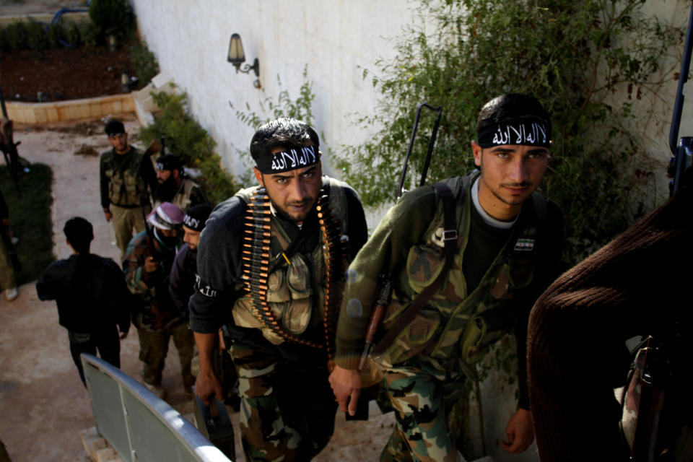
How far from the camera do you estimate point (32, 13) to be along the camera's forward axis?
71.5 ft

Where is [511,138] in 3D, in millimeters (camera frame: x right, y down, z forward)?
(650, -363, 2373)

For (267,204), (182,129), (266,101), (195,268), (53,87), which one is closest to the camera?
(267,204)

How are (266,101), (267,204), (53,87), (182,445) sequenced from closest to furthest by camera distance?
(182,445) → (267,204) → (266,101) → (53,87)

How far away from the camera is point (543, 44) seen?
3182 millimetres

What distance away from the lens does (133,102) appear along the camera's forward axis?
16594 mm

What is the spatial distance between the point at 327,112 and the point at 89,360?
11.7 feet

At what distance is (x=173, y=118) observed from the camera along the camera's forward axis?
1338 centimetres

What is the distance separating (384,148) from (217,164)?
7.09 meters

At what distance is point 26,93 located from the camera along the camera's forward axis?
17062mm

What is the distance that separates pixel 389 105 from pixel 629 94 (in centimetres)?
171

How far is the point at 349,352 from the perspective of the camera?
2752 millimetres

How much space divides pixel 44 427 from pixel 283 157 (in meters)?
4.08

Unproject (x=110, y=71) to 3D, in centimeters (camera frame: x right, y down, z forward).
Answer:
(-732, -495, 1864)

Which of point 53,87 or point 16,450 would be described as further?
point 53,87

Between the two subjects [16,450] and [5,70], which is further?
[5,70]

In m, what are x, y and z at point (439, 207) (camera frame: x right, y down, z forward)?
(0.40, -0.10, 2.62)

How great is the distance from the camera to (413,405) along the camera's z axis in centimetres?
276

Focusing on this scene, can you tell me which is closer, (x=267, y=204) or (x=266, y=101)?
(x=267, y=204)

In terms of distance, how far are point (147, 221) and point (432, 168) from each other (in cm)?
278

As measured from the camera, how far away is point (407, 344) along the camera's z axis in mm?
2777

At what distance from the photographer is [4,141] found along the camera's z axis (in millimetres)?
10188

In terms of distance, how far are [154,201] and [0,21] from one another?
58.7 feet
